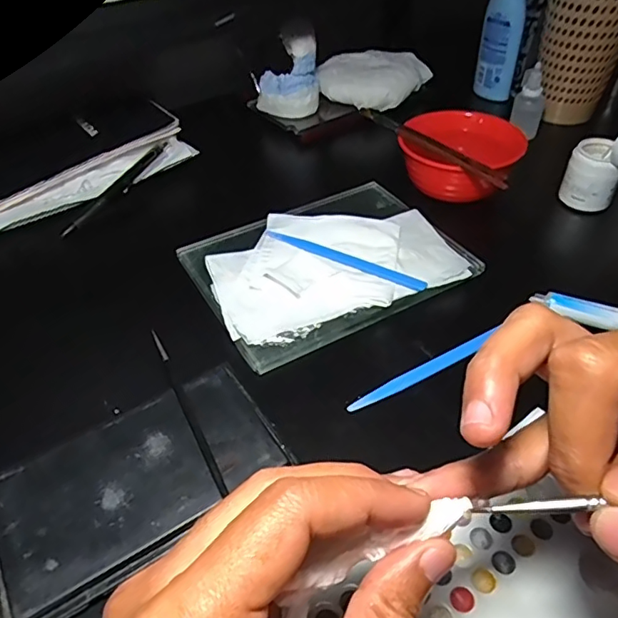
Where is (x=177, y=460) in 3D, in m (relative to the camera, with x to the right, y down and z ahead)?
(-0.072, 0.083, 0.288)

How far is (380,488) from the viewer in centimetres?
15.5

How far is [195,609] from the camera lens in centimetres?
12.4

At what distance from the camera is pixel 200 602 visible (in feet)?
0.41

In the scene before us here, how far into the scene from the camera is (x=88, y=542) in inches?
10.14

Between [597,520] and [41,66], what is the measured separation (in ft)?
2.05

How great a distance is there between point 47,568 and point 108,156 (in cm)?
37.7

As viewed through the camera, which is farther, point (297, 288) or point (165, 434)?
point (297, 288)

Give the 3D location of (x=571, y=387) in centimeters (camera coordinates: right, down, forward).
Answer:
(7.7, 2.3, 15.4)

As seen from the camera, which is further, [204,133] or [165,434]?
[204,133]

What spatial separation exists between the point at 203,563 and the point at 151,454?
0.17 m

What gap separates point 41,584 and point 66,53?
0.52 metres

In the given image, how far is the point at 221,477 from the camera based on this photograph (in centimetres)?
27.9

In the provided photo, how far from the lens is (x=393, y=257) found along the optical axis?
408 millimetres

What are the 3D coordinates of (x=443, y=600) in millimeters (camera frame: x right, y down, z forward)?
(61, 132, 239)

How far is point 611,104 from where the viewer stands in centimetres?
61.9

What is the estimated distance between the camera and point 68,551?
0.25 metres

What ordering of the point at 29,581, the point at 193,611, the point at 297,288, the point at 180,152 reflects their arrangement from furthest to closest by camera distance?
the point at 180,152 → the point at 297,288 → the point at 29,581 → the point at 193,611

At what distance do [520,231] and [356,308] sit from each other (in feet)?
1.04

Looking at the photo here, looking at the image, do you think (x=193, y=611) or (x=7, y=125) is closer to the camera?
(x=193, y=611)

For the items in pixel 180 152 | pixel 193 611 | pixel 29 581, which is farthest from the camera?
pixel 180 152

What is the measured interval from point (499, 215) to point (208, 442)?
0.45 meters

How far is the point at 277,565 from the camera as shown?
0.440 ft
